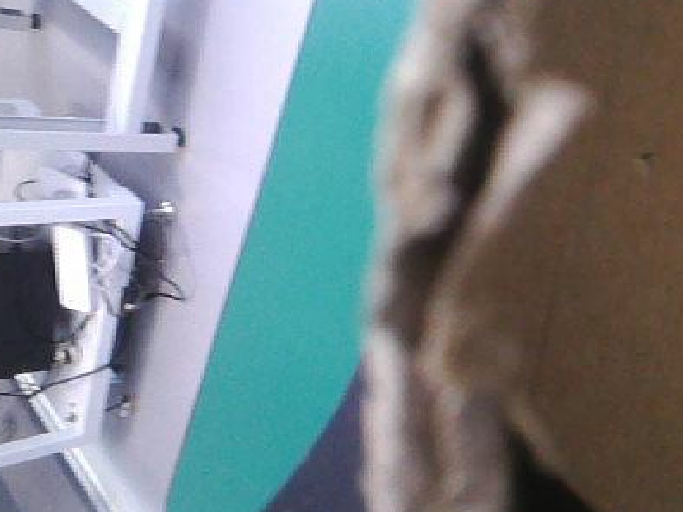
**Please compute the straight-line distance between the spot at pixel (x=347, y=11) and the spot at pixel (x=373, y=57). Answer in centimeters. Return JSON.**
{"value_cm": 3.7}

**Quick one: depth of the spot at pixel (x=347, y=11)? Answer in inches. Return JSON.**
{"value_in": 19.4}

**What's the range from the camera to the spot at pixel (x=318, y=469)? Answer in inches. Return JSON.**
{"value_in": 3.4}

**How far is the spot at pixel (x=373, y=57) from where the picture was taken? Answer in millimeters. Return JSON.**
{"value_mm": 478}

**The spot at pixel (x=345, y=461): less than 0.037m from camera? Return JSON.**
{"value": false}

